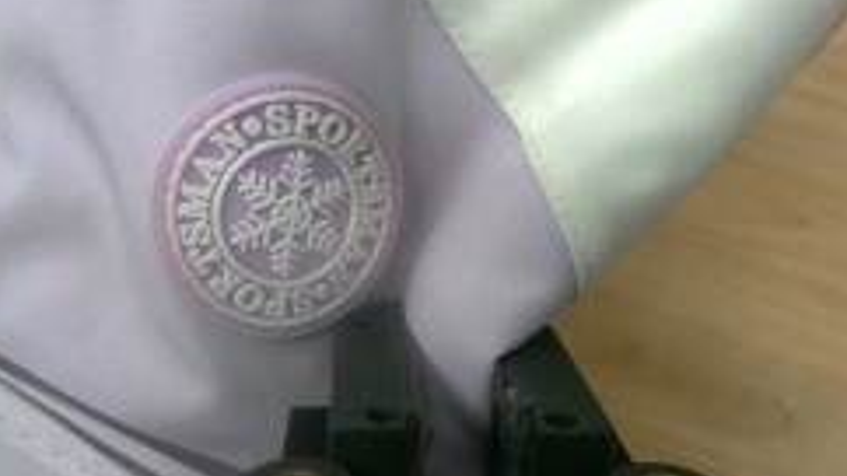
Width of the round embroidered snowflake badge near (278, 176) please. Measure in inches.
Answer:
~1.1 inches
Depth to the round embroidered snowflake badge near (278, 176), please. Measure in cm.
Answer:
~9.0 centimeters
